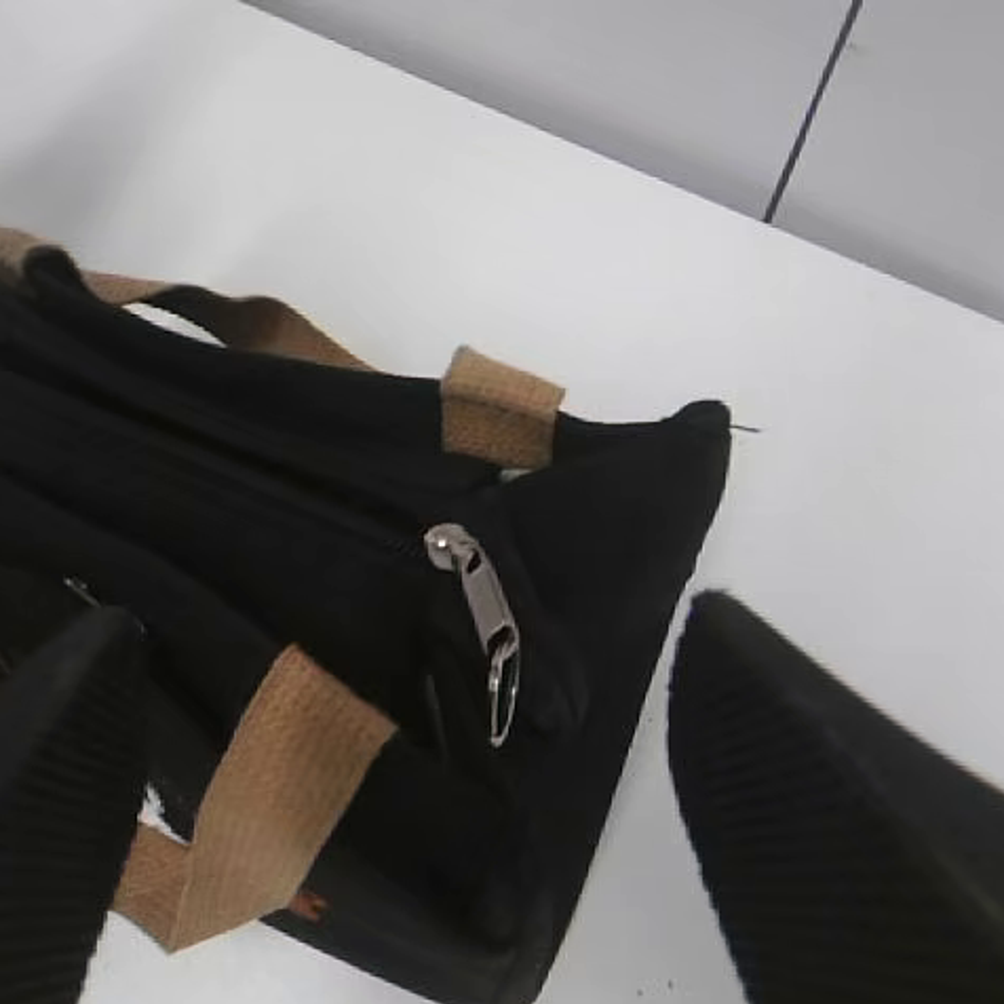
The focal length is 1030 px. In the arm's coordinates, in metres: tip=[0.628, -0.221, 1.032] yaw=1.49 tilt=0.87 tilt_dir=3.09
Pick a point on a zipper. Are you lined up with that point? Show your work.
Zipper: pixel (488, 612)
Where the gripper would land if it went straight down: (430, 867)
Gap right in the image ≈ 0.014 m
Gap up in the image ≈ 0.031 m
Image right, in the arm's axes = (cos(yaw), sin(yaw)) = (cos(1.49), sin(1.49)) = (0.081, 0.997)
Image up, in the arm's axes = (-sin(yaw), cos(yaw)) = (-0.997, 0.081)
Move = gap right · image right + gap up · image up = 0.014 · (0.081, 0.997) + 0.031 · (-0.997, 0.081) = (-0.030, 0.016) m
Goal = tip + move = (0.628, -0.221) + (-0.030, 0.016) = (0.598, -0.205) m
Length of the move = √((-0.030)² + 0.016²) = 0.034 m
Lined up (within 0.02 m)? 0.034 ≥ 0.02, so no
